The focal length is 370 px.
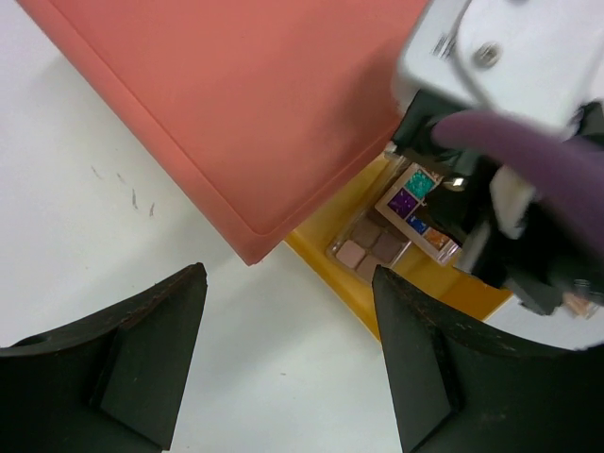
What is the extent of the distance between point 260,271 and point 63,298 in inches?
6.89

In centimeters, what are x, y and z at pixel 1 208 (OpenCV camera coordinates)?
(-26.0, -1.6, 31.3)

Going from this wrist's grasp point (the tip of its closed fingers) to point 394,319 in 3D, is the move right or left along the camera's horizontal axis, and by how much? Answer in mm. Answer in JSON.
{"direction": "right", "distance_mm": 35}

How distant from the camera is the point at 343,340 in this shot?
0.318 m

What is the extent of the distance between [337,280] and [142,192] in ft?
0.591

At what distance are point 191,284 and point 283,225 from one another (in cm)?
5.0

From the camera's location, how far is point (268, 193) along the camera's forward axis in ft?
0.536

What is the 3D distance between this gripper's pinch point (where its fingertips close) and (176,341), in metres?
0.050

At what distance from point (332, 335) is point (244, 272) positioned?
93 mm

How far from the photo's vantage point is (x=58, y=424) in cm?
6.4

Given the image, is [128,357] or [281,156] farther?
[281,156]

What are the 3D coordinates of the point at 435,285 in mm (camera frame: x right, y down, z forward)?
(109, 49, 309)

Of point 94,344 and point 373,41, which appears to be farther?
point 373,41

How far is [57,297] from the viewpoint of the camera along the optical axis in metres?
0.321

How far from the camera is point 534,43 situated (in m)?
0.085

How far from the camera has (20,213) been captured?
313 mm

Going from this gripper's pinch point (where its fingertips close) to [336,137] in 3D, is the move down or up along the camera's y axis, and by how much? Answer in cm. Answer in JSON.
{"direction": "up", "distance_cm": 5.7}

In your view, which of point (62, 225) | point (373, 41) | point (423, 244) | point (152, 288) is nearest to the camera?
point (152, 288)

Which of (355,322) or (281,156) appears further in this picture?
(355,322)

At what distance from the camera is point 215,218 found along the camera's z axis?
0.165 meters

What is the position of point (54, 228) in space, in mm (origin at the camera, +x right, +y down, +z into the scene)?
(-216, 2, 314)

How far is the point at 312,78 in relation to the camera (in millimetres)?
158

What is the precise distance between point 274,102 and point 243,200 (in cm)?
4.5

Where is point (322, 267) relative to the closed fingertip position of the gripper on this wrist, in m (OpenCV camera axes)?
(0.021, 0.015, 0.161)

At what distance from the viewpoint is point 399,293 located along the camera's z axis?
0.366 feet

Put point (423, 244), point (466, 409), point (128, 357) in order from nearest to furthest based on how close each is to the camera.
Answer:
point (466, 409) → point (128, 357) → point (423, 244)

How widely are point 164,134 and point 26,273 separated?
0.254m
